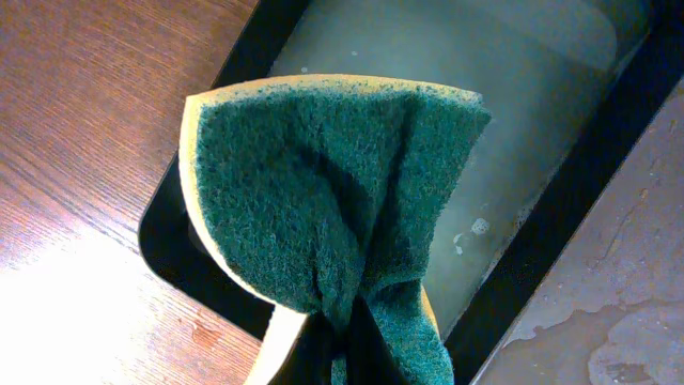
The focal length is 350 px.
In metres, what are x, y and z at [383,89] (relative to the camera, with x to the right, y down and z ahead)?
(0.011, -0.029, 0.098)

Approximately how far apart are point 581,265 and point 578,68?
11.5 centimetres

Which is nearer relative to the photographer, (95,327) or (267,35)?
(267,35)

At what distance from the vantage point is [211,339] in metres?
0.228

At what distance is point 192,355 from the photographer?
0.230 metres

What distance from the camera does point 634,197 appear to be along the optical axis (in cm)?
20.0

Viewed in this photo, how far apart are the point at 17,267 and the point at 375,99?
0.283m

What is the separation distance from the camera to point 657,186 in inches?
7.84

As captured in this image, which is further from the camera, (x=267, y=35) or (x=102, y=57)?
(x=102, y=57)

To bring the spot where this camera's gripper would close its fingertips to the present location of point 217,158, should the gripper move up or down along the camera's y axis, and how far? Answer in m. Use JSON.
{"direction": "up", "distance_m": 0.042}

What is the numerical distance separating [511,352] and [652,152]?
14.3 centimetres

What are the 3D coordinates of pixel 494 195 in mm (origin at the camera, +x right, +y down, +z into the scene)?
(89, 1, 205)

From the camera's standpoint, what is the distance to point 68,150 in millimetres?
229

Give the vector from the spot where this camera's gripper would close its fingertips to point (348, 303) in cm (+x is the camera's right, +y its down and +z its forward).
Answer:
(0.3, -0.3, 0.2)

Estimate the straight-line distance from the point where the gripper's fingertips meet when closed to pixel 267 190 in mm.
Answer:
40

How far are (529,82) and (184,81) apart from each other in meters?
0.210

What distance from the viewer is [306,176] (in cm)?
9.4

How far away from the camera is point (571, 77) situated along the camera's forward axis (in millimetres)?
198

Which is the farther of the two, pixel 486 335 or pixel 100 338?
pixel 100 338

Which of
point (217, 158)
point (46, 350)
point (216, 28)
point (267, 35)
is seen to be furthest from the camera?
point (46, 350)

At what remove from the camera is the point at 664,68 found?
0.559ft

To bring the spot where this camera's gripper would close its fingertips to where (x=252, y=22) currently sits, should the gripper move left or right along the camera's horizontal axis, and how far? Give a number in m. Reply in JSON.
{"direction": "left", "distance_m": 0.046}

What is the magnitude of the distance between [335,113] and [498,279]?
16.3cm

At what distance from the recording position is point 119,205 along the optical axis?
0.228 meters

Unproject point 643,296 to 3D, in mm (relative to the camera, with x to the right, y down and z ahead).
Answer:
(178, 61, 203)

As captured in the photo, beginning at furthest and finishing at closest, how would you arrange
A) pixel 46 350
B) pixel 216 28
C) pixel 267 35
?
1. pixel 46 350
2. pixel 216 28
3. pixel 267 35

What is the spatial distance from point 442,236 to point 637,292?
0.391ft
